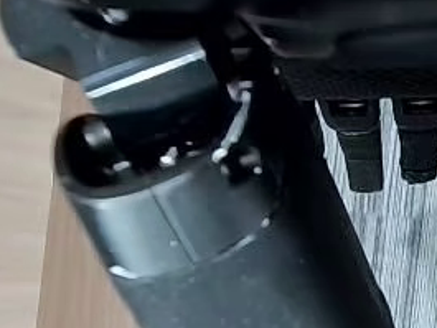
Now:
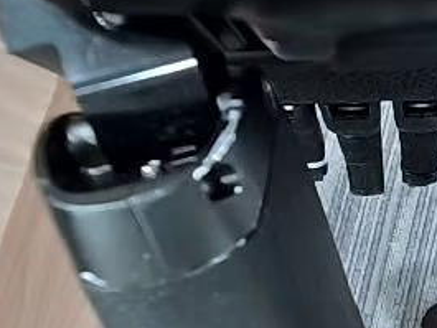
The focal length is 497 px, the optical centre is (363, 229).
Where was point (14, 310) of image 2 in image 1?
[78, 259]
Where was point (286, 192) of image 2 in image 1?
on the gripper
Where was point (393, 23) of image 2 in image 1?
on the gripper
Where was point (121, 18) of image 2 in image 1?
on the gripper
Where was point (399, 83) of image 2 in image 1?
on the gripper
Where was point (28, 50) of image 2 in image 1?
on the gripper
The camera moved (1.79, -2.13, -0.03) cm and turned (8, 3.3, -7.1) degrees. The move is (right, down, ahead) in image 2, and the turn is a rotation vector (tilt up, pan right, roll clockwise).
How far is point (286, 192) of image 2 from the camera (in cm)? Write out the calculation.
In image 1: it moves with the camera, so can't triangulate
Depth by eye: about 6.5 cm
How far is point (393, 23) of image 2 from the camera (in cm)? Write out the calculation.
In image 1: it moves with the camera, so can't triangulate
Depth by eye: about 5.5 cm
